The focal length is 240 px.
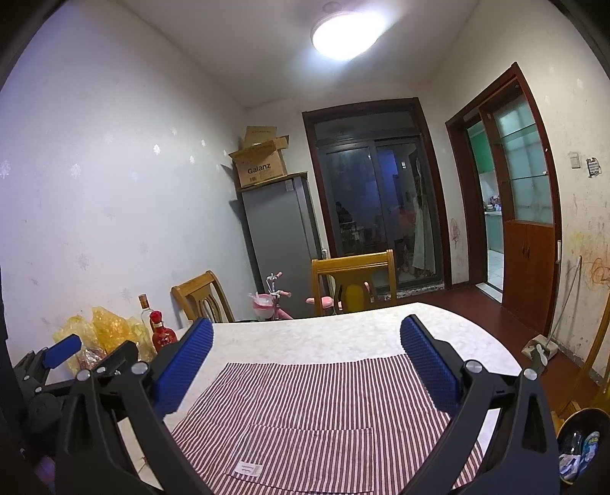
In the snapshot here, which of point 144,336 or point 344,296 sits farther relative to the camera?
point 344,296

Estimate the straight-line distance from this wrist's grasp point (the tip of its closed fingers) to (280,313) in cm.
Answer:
176.3

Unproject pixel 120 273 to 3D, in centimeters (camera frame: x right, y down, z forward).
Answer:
(-83.5, 9.5, 78.7)

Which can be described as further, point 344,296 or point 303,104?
point 303,104

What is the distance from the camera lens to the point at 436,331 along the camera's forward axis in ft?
2.02

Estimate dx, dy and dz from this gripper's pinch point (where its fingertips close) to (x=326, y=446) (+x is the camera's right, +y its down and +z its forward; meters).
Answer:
(0.033, 0.316, 0.183)

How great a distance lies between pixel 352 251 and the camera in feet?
9.58

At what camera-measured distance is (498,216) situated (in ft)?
10.29

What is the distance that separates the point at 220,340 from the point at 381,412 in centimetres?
68.9

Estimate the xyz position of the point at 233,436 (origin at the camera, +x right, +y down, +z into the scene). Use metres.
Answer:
(-0.154, 0.380, 0.348)

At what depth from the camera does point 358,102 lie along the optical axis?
95.62 inches

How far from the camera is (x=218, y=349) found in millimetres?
768

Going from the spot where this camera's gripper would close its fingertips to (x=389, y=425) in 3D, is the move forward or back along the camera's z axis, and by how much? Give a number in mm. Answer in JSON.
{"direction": "forward", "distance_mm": 203}

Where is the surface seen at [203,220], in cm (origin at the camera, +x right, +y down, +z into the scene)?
(-75.3, -22.6, 155.2)

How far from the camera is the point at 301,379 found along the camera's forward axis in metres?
0.54

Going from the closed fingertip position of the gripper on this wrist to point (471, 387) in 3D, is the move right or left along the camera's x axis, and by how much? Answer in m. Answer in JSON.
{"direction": "right", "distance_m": 0.056}

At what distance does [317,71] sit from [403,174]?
165.5 cm

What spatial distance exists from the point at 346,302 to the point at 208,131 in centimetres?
175.1

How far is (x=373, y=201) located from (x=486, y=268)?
181.5 centimetres

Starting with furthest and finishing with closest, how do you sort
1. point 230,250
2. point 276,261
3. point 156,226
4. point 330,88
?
point 330,88 → point 276,261 → point 230,250 → point 156,226

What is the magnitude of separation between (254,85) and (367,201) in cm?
195.8

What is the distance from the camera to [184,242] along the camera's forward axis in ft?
4.29

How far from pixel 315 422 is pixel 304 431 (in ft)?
0.11

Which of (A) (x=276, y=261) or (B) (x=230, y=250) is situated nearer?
(B) (x=230, y=250)

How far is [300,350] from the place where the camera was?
0.70 meters

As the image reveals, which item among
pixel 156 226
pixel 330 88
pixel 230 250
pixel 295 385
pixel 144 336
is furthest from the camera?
pixel 330 88

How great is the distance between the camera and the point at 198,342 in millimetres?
100
